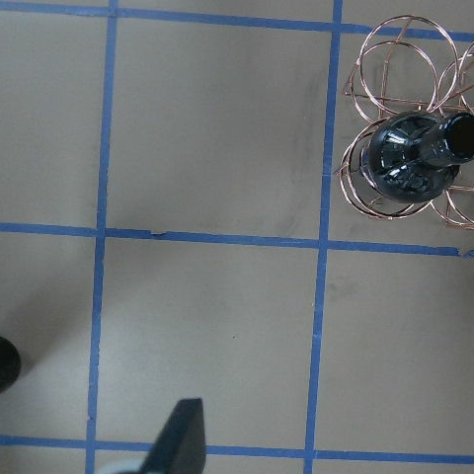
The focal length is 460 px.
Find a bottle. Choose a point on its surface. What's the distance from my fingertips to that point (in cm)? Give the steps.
Where the fingertips would meet: pixel (339, 402), depth ≈ 16.0 cm
Bottle: pixel (417, 152), depth ≈ 30.9 cm
Ahead = object depth - fingertip depth = 30.9 - 16.0 = 14.9 cm
Right of the fingertips ≈ 6.3 cm
Down from the fingertips ≈ -11.5 cm
Distance = sqrt(ahead^2 + right^2 + down^2) = sqrt(14.9^2 + 6.3^2 + (-11.5)^2) = 19.8 cm
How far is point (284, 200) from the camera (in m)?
0.507
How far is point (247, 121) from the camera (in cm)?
50.1
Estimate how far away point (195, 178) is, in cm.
50.2
